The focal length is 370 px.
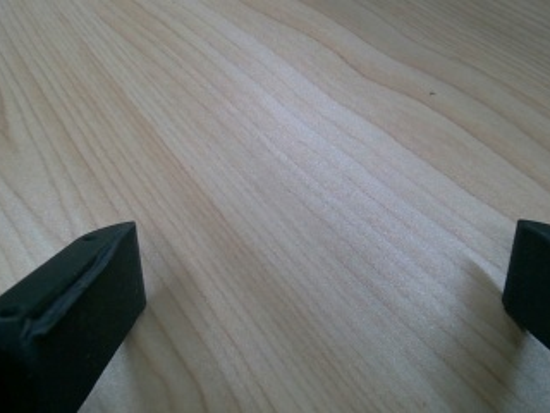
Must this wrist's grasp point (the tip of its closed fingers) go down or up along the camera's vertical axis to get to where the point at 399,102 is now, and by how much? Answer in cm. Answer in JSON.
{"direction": "up", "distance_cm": 4.3}

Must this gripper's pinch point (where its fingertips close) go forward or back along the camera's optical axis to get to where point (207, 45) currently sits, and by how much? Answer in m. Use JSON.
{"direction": "forward", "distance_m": 0.031}

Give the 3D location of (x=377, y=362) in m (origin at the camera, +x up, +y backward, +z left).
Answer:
(-0.039, -0.092, -0.025)

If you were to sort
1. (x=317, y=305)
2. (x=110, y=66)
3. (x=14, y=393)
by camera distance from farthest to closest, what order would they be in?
(x=110, y=66), (x=317, y=305), (x=14, y=393)

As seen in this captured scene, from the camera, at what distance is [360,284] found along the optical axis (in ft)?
0.329

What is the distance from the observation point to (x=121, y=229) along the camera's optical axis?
78 millimetres

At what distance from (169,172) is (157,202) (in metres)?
0.011

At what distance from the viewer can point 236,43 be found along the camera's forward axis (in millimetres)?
144

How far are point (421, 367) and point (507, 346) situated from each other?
23 mm

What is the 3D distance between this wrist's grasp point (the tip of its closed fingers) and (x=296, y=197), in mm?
11

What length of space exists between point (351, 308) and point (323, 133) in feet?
0.188

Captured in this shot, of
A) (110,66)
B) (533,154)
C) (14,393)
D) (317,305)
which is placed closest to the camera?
(14,393)

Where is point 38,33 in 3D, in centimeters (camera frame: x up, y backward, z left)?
(6.7, -14.7, 9.2)

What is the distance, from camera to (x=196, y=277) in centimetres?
10.2

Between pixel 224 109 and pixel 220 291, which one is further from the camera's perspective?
pixel 224 109

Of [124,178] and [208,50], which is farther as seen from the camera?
[208,50]

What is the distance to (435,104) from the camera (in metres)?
0.129

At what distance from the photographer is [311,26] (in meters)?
0.148

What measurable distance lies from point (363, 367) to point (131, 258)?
0.198 ft

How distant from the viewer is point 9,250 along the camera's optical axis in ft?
0.349

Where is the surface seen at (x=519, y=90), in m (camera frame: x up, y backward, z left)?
(0.042, -0.131, -0.088)

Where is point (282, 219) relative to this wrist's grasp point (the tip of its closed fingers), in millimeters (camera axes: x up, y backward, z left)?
(3, 3, 10)

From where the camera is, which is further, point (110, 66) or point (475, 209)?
point (110, 66)

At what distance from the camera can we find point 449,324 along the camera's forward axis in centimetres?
9.5

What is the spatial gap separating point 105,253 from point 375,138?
88mm

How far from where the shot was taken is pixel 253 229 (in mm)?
108

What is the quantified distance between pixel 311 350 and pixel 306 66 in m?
0.098
